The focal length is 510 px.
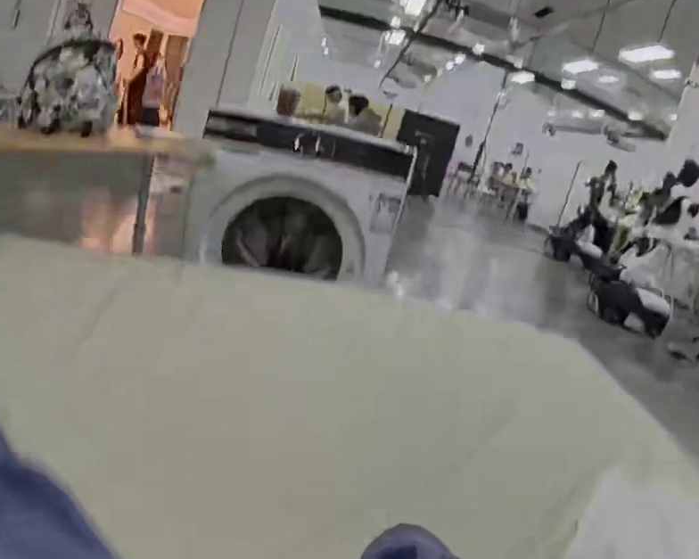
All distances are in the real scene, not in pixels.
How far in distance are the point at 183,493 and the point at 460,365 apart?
1.512 ft

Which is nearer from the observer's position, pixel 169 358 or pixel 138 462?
pixel 138 462

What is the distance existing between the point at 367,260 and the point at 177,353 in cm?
95.5

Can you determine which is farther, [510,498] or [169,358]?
[169,358]

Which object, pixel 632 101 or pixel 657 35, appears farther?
pixel 632 101

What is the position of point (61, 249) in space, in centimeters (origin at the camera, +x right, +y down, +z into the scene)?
(-52.1, -7.8, 84.2)

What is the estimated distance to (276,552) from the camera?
0.33 m

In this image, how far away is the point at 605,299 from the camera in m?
3.87

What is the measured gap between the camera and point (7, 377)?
0.45 metres

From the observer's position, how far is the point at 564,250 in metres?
6.52

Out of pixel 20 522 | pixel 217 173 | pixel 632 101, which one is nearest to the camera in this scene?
pixel 20 522

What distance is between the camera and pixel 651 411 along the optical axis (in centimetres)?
235.3

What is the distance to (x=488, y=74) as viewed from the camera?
7.20 meters

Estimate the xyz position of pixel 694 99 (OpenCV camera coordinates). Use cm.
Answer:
(436.3, -265.3, 549.0)

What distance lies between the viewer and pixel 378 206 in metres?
1.42

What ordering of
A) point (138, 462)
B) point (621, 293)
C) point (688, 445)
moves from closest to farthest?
point (138, 462) → point (688, 445) → point (621, 293)

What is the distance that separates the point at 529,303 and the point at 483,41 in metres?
5.30

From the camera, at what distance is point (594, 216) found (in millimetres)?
6374

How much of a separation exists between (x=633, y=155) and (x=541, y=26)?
2.56 metres

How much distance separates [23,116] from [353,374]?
1221mm

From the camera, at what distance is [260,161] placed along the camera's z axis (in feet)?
4.50

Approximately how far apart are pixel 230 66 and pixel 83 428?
20.604 feet

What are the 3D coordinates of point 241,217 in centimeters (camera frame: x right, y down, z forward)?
(-30.9, -18.4, 144.5)
